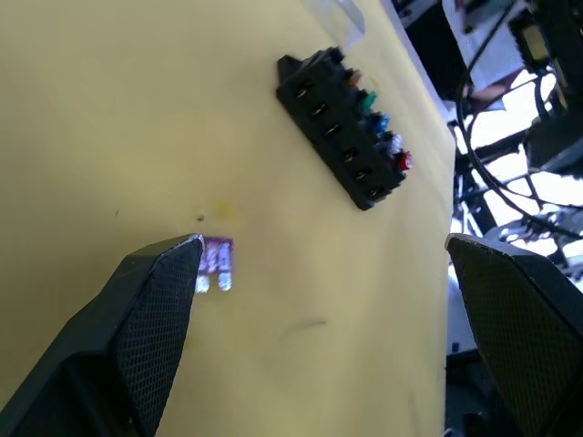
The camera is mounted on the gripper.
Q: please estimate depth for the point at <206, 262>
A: 124 millimeters.
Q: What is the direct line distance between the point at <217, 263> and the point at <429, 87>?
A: 614 millimeters.
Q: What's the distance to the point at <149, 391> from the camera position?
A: 67 millimeters.
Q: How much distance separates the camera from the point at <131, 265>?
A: 72 millimeters.
